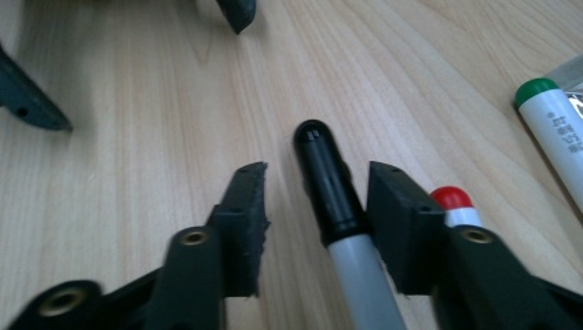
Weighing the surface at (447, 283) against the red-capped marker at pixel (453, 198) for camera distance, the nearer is the surface at (447, 283).
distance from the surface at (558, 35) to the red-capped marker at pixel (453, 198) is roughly 0.126m
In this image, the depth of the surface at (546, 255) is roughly 0.104m.
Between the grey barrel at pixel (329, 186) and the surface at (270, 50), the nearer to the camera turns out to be the grey barrel at pixel (329, 186).
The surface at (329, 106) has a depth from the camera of 0.133m.
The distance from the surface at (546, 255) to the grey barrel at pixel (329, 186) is 0.083m.
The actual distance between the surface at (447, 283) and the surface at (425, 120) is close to 0.083m.
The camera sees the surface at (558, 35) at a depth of 0.152m.
